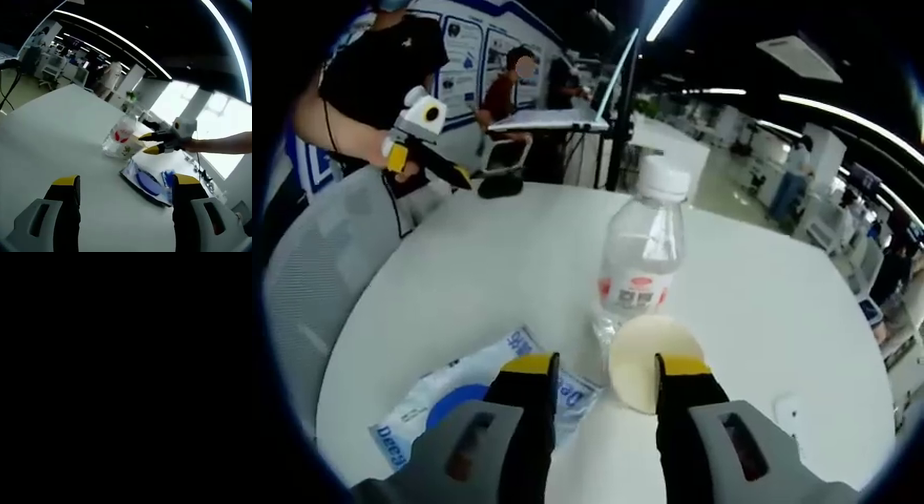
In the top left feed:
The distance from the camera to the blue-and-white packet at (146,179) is 0.34 m.
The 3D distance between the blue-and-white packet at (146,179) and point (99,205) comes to 0.20 m.
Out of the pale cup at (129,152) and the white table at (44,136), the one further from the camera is the pale cup.
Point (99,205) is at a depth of 0.17 m.
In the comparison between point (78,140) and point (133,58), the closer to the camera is point (78,140).
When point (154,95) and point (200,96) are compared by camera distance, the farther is point (154,95).
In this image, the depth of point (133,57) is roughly 4.66 m.
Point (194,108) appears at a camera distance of 2.90 m.
